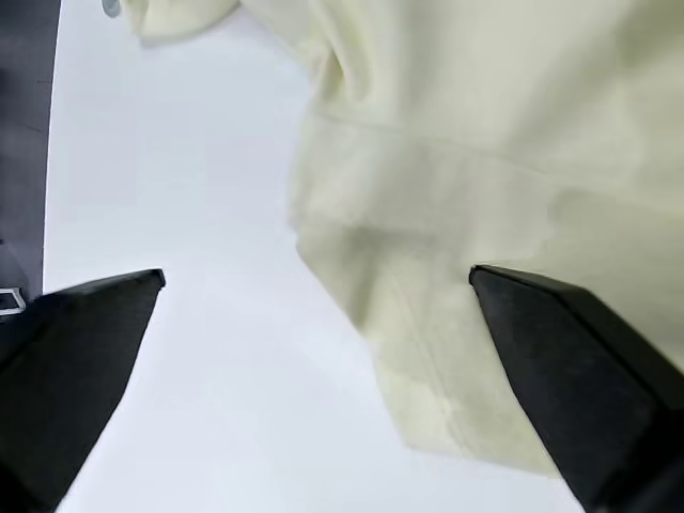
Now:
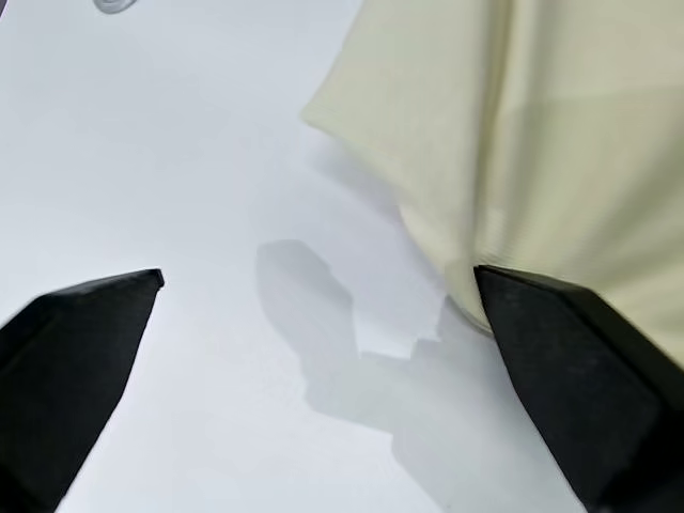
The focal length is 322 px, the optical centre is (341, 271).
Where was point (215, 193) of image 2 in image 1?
[184, 118]
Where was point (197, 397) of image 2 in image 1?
[200, 272]
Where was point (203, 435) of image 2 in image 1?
[208, 297]
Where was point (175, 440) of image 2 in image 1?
[194, 307]
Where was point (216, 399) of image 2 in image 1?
[211, 269]
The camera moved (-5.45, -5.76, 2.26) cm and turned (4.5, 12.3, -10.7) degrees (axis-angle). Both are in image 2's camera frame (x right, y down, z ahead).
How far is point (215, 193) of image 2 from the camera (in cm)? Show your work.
Same point in image 1: (184, 118)
Lens distortion: small
With the camera's turn undone = (184, 118) rotated by (-4.5, -12.3, 10.7) degrees = (130, 96)
Shift in y = 96 − 193 = -97 px
Pixels from centre = 96 − 271 = -175 px
Depth = (focal length × move down − pixels from centre × move ahead) / shift = (322 × (-5.76) − (-175) × 2.26) / (-97) = (-1854.72 − (-395.5)) / (-97) = -1459.22 / (-97) = 15.0 cm
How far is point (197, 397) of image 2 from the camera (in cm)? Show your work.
Same point in image 1: (200, 272)
Lens distortion: small
With the camera's turn undone = (200, 272) rotated by (-4.5, -12.3, 10.7) degrees = (108, 262)
Shift in y = 262 − 397 = -135 px
Pixels from centre = 262 − 271 = -9 px
Depth = (focal length × move down − pixels from centre × move ahead) / shift = (322 × (-5.76) − (-9) × 2.26) / (-135) = (-1854.72 − (-20.34)) / (-135) = -1834.38 / (-135) = 13.6 cm
